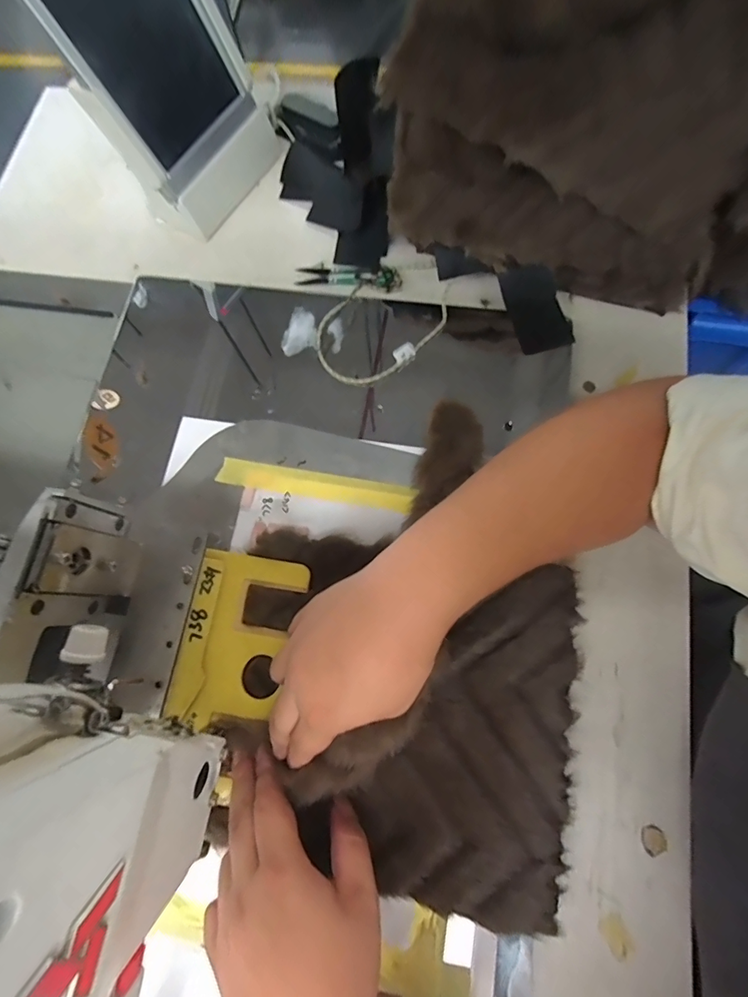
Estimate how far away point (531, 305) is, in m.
0.399
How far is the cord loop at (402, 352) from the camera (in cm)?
42.5
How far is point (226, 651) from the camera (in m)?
0.345
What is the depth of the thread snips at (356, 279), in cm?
46.4
